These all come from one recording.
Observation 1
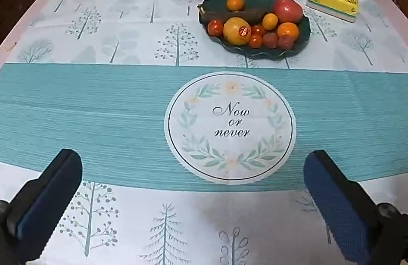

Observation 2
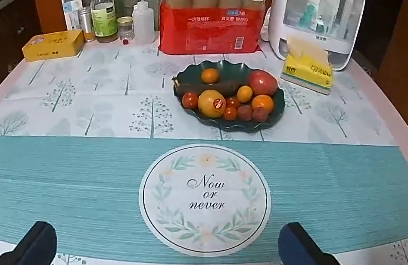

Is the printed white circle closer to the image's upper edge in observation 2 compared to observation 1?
no
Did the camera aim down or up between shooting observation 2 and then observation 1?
down
